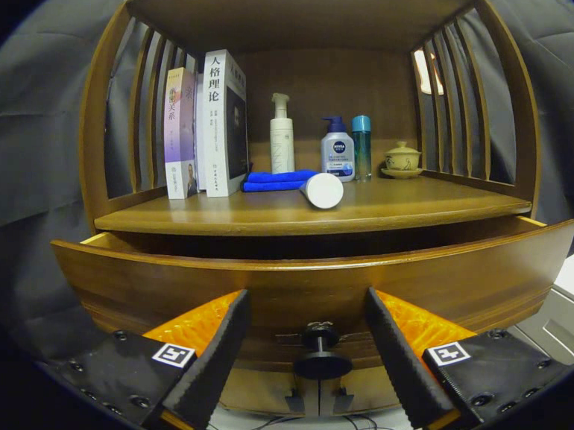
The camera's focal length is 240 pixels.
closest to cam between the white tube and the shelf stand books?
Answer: white tube
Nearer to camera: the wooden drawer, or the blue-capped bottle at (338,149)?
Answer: wooden drawer
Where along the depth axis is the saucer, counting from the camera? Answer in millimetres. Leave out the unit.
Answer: 456
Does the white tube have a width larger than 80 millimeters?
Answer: no
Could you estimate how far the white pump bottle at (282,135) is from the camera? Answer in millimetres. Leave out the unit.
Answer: 422
